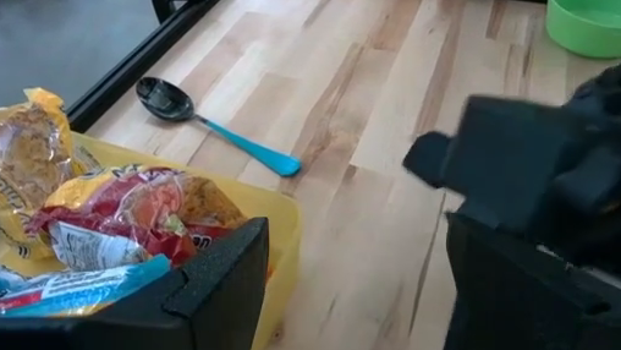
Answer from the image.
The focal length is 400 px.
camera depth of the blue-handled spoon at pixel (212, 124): 39.7 cm
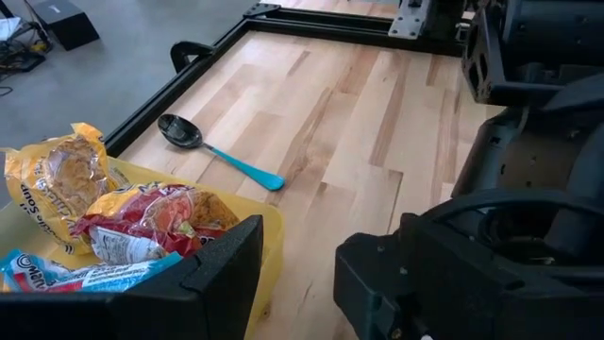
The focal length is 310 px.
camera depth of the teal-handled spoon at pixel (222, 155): 39.3 cm
